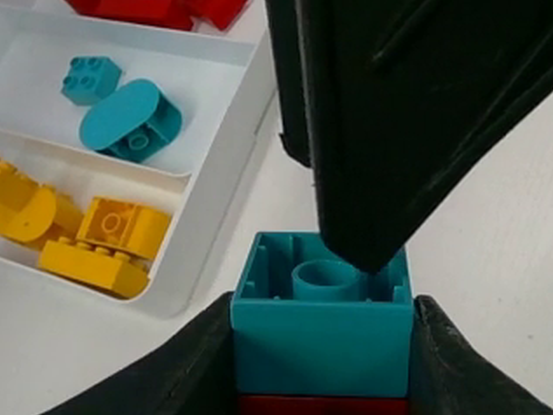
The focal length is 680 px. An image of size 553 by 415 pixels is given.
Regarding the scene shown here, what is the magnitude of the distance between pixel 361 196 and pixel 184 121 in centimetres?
38.5

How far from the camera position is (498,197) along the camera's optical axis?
37.7 cm

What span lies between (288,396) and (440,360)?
3.2 centimetres

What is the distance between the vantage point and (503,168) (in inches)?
15.06

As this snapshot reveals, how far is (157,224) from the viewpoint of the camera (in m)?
0.448

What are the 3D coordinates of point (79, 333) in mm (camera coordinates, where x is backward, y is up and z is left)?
(-456, -83, 128)

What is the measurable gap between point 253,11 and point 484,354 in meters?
0.295

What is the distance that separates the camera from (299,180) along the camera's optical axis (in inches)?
17.10

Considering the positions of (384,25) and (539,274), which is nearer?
(384,25)

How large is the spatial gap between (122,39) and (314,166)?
45.0 cm

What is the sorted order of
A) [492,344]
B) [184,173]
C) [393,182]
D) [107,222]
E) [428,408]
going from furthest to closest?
1. [107,222]
2. [184,173]
3. [492,344]
4. [393,182]
5. [428,408]

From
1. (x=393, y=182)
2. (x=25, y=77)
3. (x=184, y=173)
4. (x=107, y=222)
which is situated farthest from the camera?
(x=25, y=77)

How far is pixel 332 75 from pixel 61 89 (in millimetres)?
451

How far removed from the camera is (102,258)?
0.428 meters

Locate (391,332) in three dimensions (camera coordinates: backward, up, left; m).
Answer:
(-0.114, -0.021, -0.020)

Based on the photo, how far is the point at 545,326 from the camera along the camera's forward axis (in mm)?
340

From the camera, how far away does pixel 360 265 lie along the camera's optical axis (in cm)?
11.9

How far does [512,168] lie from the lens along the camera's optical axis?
380mm

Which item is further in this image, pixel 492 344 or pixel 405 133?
pixel 492 344

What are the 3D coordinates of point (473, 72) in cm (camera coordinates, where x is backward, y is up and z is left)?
(-10.6, 2.1, -3.1)

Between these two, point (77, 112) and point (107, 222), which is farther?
point (77, 112)

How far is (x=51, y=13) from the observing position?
0.586 m

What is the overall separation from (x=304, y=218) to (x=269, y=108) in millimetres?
87
